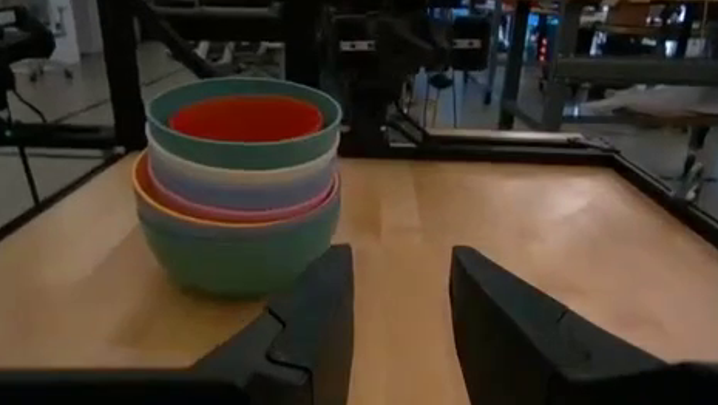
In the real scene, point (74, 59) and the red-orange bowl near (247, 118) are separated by 6230 mm, point to point.
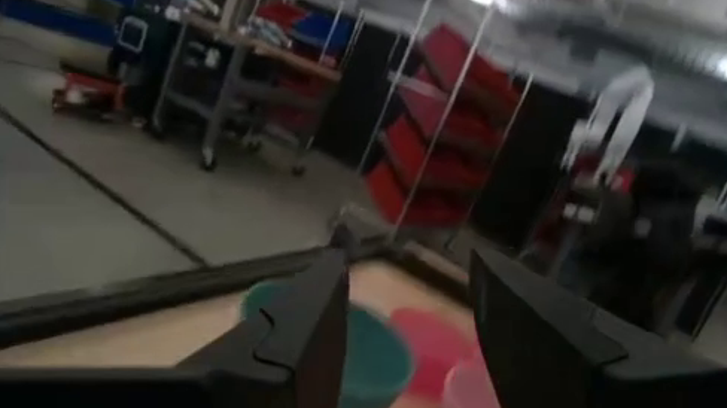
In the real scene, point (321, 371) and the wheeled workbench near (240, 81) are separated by 3595 mm, point to point.
